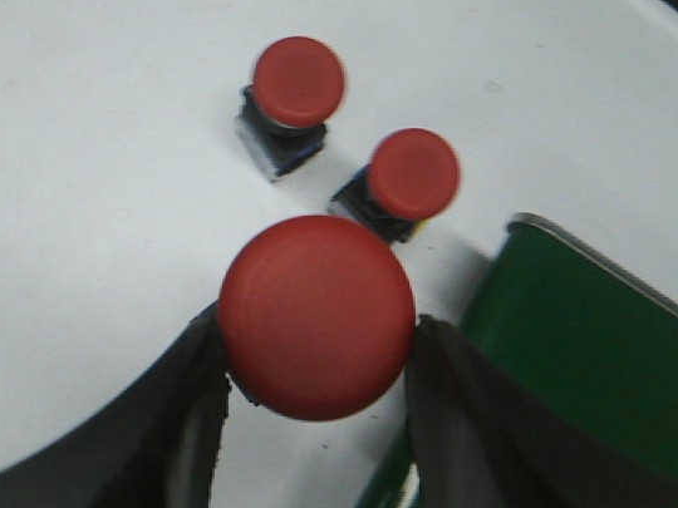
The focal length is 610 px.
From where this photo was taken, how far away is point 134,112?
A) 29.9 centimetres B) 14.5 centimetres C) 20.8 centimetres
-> A) 29.9 centimetres
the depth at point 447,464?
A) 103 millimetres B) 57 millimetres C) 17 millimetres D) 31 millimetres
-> A) 103 millimetres
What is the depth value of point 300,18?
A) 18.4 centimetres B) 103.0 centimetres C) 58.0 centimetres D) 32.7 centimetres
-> D) 32.7 centimetres
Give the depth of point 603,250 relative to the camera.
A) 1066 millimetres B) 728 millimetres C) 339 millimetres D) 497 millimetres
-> C) 339 millimetres
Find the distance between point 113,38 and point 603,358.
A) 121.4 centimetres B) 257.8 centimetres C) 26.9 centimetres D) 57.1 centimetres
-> C) 26.9 centimetres
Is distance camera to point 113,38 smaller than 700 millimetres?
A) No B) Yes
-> B) Yes
